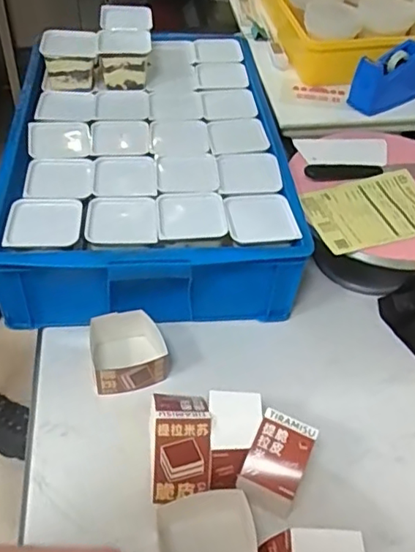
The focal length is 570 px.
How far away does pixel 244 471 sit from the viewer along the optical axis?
62.3 cm

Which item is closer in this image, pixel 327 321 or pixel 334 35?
pixel 327 321

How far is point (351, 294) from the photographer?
0.878 meters

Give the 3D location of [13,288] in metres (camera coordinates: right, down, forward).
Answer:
(-0.249, 0.016, 0.728)

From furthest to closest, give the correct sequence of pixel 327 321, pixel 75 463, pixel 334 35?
pixel 334 35 > pixel 327 321 > pixel 75 463

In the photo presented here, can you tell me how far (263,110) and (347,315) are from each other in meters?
0.366

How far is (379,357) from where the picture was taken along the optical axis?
814 mm

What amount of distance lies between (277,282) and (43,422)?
13.50 inches

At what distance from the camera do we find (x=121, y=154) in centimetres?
85.1

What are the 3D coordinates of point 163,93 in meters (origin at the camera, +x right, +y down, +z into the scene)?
(-0.077, -0.318, 0.971)

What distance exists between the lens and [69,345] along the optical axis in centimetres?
79.0

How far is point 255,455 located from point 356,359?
0.260 metres

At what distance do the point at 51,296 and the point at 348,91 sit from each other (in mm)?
605

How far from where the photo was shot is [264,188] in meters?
0.803

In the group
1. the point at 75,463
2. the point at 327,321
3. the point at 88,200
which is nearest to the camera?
the point at 75,463

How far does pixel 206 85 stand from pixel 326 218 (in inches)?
14.60

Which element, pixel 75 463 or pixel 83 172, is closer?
pixel 75 463

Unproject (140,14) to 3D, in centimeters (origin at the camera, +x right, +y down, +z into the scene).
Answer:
(-12.2, -47.6, 100.4)

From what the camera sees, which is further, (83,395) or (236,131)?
(236,131)

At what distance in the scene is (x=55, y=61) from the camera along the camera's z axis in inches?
36.21

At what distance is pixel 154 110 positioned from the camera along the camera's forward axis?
36.68 inches

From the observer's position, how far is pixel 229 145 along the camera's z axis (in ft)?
2.843

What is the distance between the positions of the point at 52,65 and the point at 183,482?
687 millimetres
